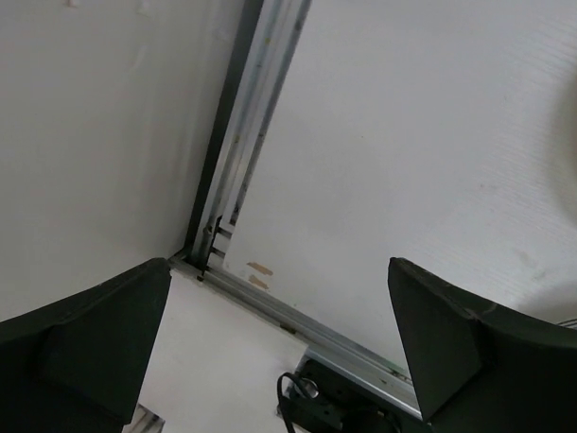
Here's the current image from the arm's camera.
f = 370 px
More than 0.2 m between the camera and the spot at (335, 258)?
=> yes
Compute the depth of the spot at (346, 75) in camera coordinates. Report lengths in metres.
=> approximately 0.327 m
Which one's further back, the spot at (225, 424) or the spot at (279, 71)?
=> the spot at (225, 424)
Guess how far the spot at (405, 119) is from the lens. Report lengths in metres.
=> approximately 0.320 m
What is the depth value of the spot at (248, 84)? Report lengths in metres.
=> approximately 0.390 m
Give an estimate of the distance between the spot at (531, 204) and the spot at (335, 258). Report lengths in metres.
=> approximately 0.181 m
What's the distance from my viewpoint to the spot at (531, 204)? Report lengths in metres.
=> approximately 0.305 m
